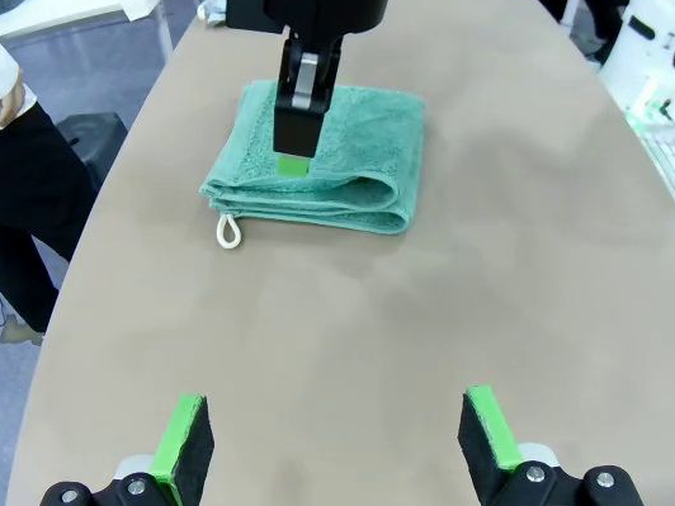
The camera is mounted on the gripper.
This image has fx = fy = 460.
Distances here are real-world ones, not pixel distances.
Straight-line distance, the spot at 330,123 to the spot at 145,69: 221.6 cm.
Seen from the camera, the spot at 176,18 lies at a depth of 234.7 cm.
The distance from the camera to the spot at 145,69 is 218.6 cm.
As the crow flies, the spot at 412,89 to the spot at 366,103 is 9.2 cm.
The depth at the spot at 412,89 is 50.0 cm.
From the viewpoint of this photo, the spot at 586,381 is 29.0 cm away.
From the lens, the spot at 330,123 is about 42.1 cm away.
